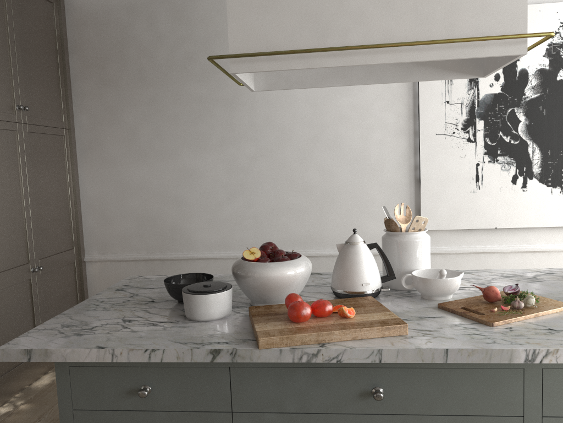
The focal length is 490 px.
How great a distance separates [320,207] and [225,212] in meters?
0.63

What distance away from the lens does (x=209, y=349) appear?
1261mm

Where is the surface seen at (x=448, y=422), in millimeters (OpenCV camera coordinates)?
(446, 564, 1304)

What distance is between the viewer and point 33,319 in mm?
2820

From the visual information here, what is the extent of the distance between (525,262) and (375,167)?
110cm

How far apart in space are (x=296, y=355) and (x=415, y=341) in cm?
31

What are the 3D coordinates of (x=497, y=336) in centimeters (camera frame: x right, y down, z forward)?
(56, 32, 126)

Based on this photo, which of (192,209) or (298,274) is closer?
(298,274)

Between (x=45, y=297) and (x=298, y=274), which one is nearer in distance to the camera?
(x=298, y=274)

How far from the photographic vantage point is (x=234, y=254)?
3236mm

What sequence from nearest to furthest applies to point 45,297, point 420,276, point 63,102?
point 420,276
point 45,297
point 63,102

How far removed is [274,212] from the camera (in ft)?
10.5

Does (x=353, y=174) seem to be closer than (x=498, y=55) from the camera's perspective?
No

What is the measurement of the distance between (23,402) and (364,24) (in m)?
2.51

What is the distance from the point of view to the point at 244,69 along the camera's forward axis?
5.06ft

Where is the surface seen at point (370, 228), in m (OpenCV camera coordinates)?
(0.57, 0.11, 3.13)

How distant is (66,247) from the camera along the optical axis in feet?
10.5

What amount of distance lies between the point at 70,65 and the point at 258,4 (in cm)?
220

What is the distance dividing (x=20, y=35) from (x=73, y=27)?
1.61ft

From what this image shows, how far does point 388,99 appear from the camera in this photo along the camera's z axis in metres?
3.04

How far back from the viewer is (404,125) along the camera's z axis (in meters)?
3.04

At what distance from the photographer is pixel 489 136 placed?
2.95 meters

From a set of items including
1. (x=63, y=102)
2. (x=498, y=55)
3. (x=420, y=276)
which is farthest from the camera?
(x=63, y=102)
